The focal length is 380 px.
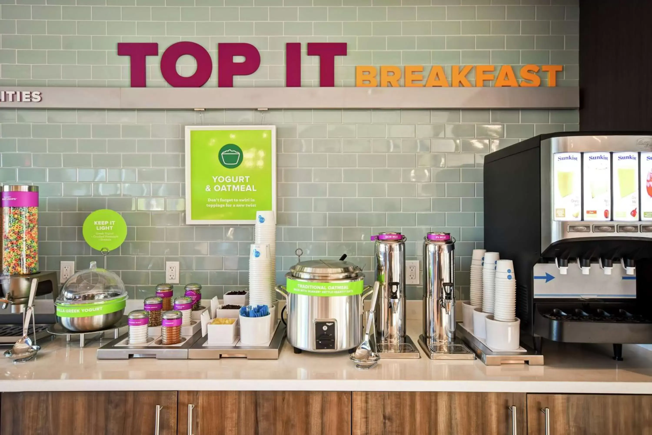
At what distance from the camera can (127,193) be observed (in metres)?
2.09

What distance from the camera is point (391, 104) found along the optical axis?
2.03 metres

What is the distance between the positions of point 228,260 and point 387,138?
1112 mm

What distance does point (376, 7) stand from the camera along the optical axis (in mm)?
2068

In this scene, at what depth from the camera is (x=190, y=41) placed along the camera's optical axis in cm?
207

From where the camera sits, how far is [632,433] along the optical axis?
50.5 inches

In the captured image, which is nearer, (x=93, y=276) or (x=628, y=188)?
(x=628, y=188)

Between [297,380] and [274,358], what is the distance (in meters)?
0.21

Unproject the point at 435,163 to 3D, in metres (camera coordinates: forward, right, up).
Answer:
(2.08, 0.61, 0.30)

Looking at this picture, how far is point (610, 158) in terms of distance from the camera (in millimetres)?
1302

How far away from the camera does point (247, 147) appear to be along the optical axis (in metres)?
2.06

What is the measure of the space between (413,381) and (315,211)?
1053mm

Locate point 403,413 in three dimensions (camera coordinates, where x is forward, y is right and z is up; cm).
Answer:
(131, 27, -69)

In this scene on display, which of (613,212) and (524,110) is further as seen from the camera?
(524,110)

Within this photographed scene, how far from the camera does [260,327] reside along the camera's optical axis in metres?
1.53

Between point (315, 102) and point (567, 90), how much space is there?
135 centimetres

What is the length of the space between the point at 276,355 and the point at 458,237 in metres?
1.18

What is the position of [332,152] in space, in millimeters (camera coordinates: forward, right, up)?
(2080, 37, 360)

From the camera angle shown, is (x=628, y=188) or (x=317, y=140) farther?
(x=317, y=140)

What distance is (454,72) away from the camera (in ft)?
6.76

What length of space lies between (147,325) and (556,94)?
233 centimetres
